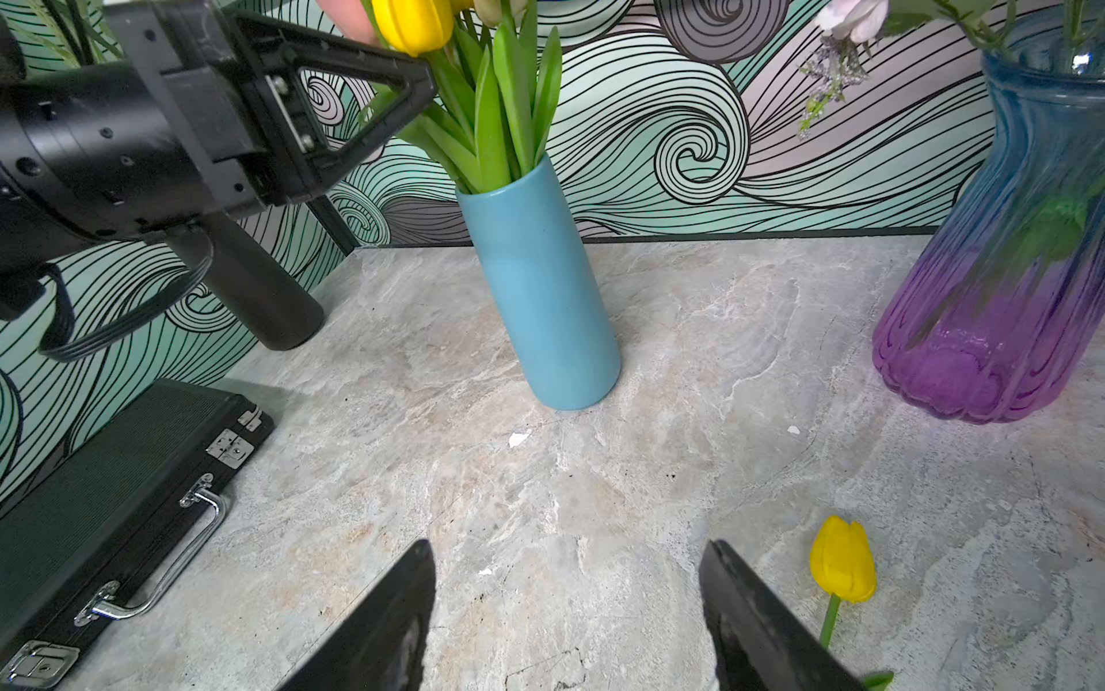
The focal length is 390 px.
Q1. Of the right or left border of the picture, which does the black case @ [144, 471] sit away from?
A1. right

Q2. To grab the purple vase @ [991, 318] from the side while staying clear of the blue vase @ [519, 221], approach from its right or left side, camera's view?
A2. right

